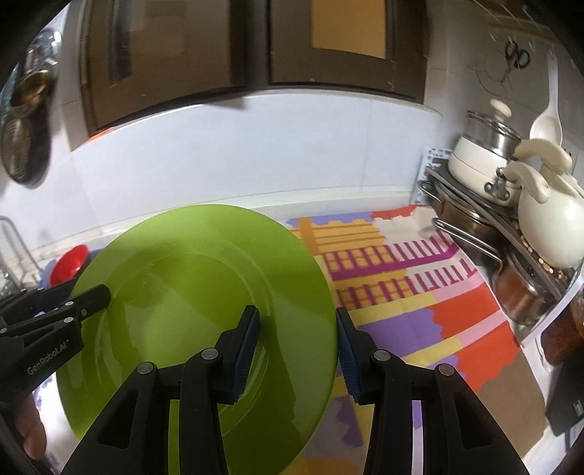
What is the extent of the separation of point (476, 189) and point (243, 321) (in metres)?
0.411

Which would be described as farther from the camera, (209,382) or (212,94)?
(212,94)

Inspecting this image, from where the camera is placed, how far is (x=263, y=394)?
0.287 ft

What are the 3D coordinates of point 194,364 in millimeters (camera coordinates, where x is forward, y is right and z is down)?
(66, -36, 40)

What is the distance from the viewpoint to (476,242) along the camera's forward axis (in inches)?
11.93

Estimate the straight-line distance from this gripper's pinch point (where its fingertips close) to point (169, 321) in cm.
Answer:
8.7

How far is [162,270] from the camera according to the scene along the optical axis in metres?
0.150

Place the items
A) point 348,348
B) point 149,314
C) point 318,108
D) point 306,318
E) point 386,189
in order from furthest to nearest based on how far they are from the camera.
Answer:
point 386,189 → point 318,108 → point 149,314 → point 306,318 → point 348,348

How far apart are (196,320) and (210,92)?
12.53 inches

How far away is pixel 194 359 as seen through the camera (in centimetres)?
6.9

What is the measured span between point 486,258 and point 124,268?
54.1 centimetres

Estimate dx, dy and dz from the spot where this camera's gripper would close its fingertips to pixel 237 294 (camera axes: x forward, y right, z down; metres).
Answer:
(0.005, -0.037, -0.010)

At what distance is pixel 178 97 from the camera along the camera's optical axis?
0.249 m

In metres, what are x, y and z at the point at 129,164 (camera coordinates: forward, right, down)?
(0.302, -0.300, -0.158)

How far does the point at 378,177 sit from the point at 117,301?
475 mm

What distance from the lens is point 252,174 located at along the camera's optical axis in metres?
0.380

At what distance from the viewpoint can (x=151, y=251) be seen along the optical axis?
0.515 ft

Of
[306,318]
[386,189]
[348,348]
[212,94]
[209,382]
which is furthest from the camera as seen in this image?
[386,189]

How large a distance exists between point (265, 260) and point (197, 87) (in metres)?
0.290

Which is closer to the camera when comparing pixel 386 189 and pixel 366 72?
pixel 366 72

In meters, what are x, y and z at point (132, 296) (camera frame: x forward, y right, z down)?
(0.140, -0.128, 0.035)

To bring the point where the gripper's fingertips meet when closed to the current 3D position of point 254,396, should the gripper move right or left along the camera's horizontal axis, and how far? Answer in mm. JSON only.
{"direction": "left", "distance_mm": 21}

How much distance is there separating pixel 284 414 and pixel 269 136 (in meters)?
0.372

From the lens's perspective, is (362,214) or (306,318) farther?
(362,214)

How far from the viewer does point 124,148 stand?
28.0 centimetres

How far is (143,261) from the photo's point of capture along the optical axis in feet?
0.506

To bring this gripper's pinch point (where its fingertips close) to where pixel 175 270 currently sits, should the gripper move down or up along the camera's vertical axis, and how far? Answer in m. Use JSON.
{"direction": "up", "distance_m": 0.022}
